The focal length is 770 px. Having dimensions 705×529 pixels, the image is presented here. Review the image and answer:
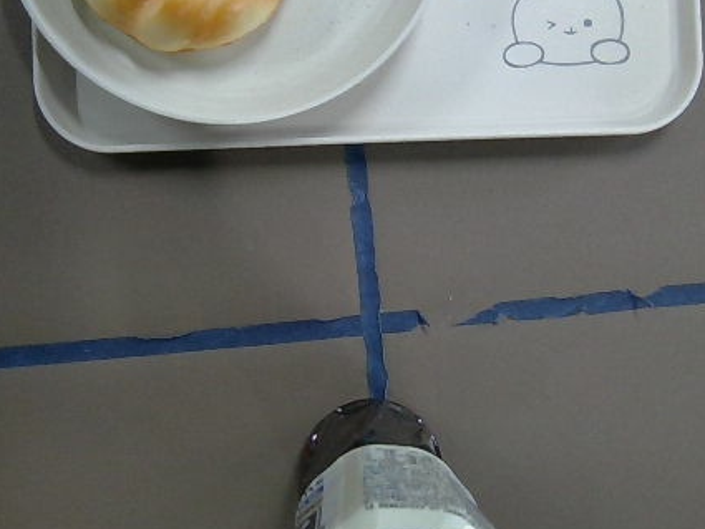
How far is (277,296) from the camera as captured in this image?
364 millimetres

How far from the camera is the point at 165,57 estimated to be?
0.355m

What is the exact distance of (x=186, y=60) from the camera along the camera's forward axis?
356 mm

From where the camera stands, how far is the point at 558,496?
368mm

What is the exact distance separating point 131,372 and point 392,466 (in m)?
0.170

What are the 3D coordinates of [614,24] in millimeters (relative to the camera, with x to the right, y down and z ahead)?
(126, -115, 371)

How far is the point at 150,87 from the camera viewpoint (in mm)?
349

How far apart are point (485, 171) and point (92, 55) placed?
18.9 cm

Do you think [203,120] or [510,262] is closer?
[203,120]

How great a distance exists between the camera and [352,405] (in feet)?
1.170

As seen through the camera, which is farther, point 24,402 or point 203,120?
point 24,402

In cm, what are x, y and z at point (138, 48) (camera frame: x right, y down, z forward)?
(-9.9, -10.0, 35.3)

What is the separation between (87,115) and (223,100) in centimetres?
6.6

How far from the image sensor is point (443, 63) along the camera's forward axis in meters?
0.367

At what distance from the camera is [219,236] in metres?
0.364

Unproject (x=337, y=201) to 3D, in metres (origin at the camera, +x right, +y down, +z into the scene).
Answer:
(-0.007, -0.030, 0.366)

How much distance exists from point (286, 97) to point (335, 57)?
0.031 m

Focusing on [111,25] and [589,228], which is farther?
[589,228]

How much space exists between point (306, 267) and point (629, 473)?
0.604 feet

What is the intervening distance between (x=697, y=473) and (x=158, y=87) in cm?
31.4

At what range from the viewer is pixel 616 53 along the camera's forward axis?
0.371 meters
